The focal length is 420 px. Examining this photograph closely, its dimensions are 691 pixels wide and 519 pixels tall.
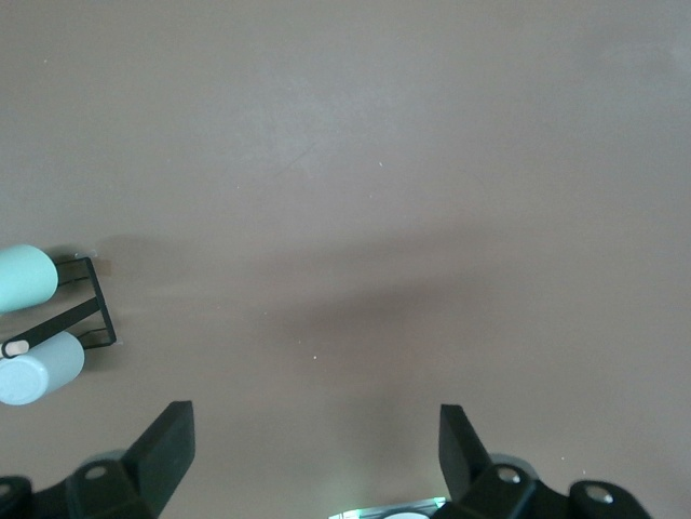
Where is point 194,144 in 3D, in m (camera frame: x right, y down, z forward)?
(-0.206, -0.157, 0.559)

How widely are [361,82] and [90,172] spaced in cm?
38.5

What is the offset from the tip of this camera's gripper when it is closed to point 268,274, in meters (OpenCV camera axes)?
(-0.104, -0.041, 0.435)

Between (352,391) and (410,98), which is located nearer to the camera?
(410,98)

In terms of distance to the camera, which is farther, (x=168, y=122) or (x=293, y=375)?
(x=293, y=375)

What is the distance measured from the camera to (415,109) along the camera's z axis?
55.8 centimetres

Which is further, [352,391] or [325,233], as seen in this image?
[352,391]

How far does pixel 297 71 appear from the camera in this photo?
544 mm

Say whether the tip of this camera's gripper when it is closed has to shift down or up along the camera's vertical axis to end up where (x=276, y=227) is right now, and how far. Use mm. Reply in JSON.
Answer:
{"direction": "up", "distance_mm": 107}

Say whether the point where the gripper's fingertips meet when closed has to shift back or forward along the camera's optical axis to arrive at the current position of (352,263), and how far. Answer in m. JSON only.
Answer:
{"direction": "forward", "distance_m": 0.436}

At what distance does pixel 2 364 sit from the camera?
1.458 feet

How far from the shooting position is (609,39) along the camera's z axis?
1.795ft

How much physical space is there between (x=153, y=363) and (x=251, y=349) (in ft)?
0.483

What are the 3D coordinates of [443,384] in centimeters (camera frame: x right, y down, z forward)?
(14.6, 19.0, 64.4)

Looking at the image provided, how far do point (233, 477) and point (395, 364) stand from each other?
319mm

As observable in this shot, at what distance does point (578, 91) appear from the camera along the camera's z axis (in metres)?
0.559

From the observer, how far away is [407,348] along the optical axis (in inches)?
24.78

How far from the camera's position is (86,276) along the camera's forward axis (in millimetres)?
586

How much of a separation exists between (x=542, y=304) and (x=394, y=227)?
253 millimetres

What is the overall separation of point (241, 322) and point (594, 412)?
22.53 inches

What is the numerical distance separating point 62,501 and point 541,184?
0.614 m

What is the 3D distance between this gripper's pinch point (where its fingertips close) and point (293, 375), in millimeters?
488

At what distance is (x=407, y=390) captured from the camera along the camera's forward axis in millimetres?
644

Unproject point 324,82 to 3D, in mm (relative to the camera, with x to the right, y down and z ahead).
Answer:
(-31, -235, 548)

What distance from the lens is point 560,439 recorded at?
0.670m
